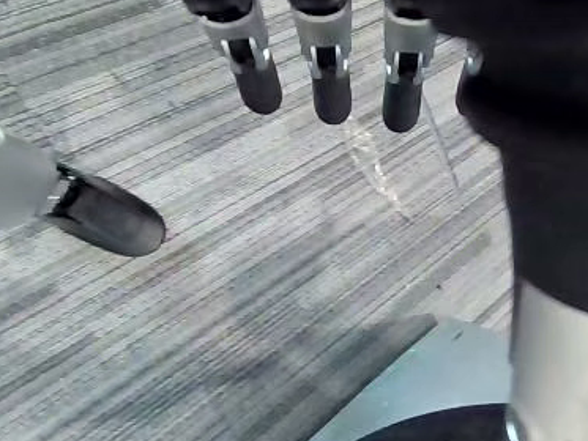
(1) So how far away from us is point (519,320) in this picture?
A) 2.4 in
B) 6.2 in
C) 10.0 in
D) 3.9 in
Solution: A
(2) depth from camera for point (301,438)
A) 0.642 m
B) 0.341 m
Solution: A
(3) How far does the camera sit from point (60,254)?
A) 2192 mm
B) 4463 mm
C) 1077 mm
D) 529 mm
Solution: D
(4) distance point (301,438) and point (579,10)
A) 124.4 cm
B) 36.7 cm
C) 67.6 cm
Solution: C
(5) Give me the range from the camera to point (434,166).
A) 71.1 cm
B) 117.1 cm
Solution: A
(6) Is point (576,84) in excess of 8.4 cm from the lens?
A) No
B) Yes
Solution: A
